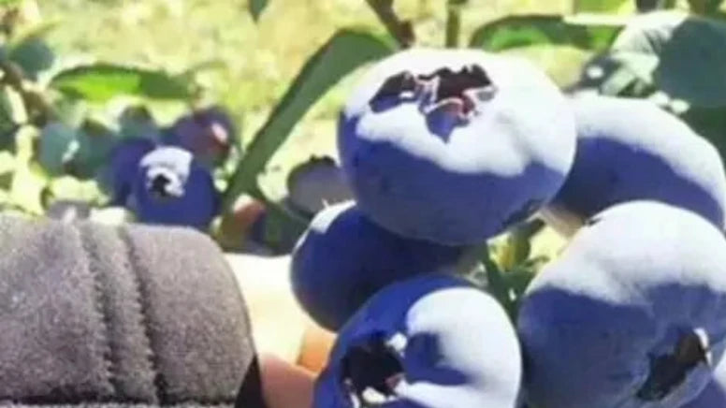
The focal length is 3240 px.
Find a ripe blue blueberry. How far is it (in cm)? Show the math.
Location: (455, 143)
Edges: (340, 150), (573, 138)
Size in the image = √((573 - 340)² + (150 - 138)²) = 233 px
Real size ≈ 2.1 cm
Depth = focal length · real size / size in the image = 3240 · 2.1 / 233 = 29.2 cm
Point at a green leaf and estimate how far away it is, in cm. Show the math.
Location: (303, 99)
Edges: (225, 204), (364, 33)
Size in the image = √((364 - 225)² + (204 - 33)²) = 220 px
Real size ≈ 3.1 cm
Depth = focal length · real size / size in the image = 3240 · 3.1 / 220 = 45.7 cm
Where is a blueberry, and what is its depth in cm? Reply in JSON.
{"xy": [630, 319], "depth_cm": 28.1}
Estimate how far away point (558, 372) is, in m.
0.28
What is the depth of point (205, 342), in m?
0.34
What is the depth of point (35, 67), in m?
0.55
